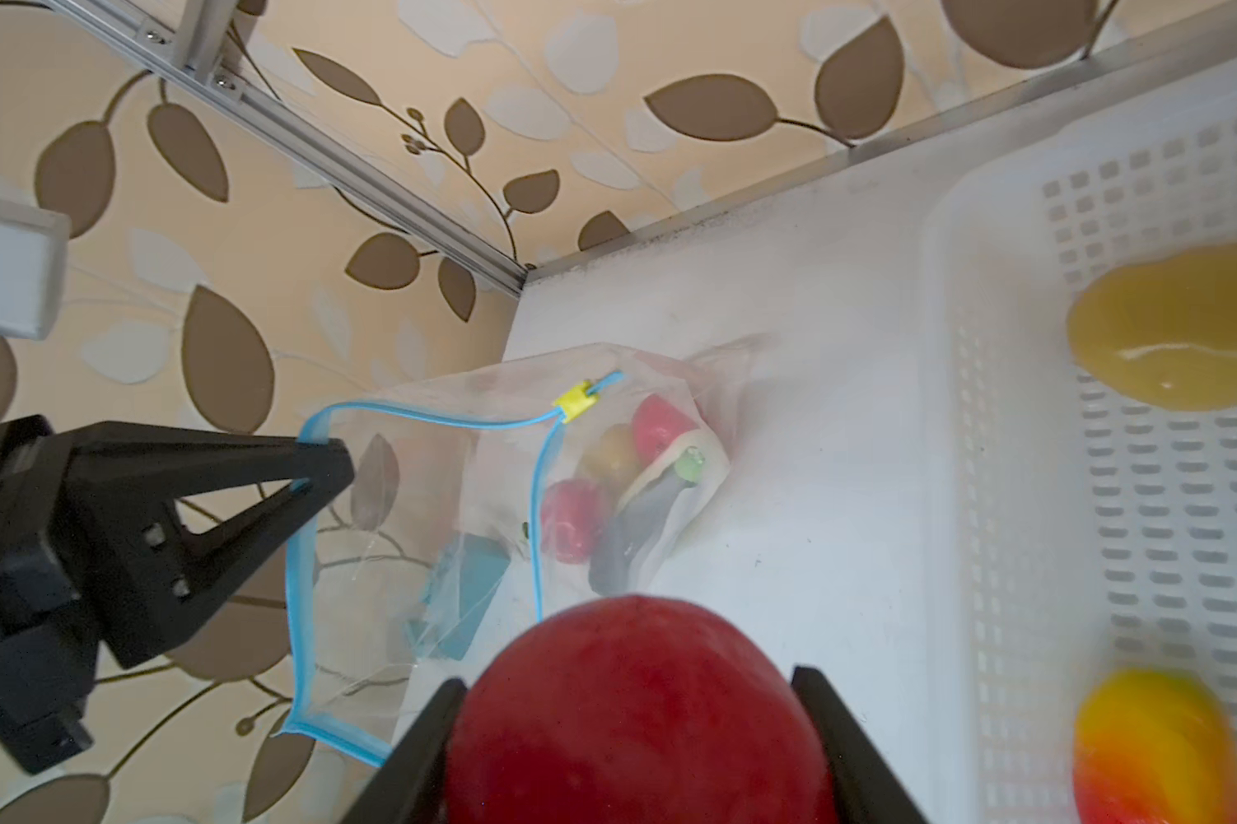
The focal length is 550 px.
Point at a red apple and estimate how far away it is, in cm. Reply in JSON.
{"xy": [641, 765], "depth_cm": 6.6}
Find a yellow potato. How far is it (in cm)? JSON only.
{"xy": [1221, 325], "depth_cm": 22.9}
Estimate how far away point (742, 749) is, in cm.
6.8
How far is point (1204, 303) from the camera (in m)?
0.233
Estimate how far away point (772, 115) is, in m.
0.484
